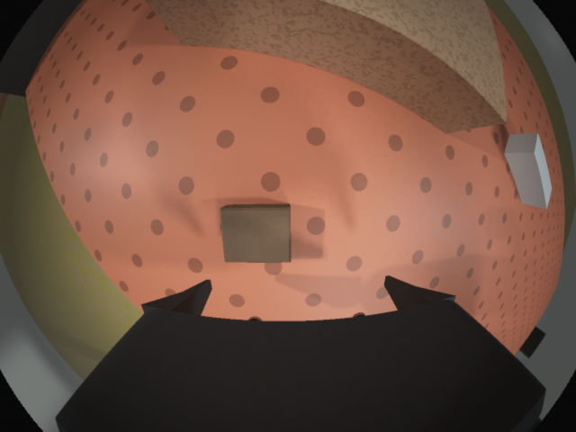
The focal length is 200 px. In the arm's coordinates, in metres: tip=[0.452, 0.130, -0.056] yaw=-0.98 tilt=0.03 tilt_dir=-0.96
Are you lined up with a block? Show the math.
Block: pixel (256, 233)
Where the gripper would land: (296, 263)
Gap right in the image ≈ -0.024 m
Gap up in the image ≈ 0.028 m
Image right, in the arm's axes = (cos(yaw), sin(yaw)) = (cos(-0.98), sin(-0.98)) = (0.557, -0.830)
Image up, in the arm's axes = (-sin(yaw), cos(yaw)) = (0.830, 0.557)
Move = gap right × image right + gap up × image up = -0.024 × (0.557, -0.830) + 0.028 × (0.830, 0.557) = (0.010, 0.036) m
Target = tip + move = (0.452, 0.130) + (0.010, 0.036) = (0.462, 0.166) m
Length of the move = √(0.010² + 0.036²) = 0.037 m
Lined up (within 0.02 m)? 0.037 ≥ 0.02, so no
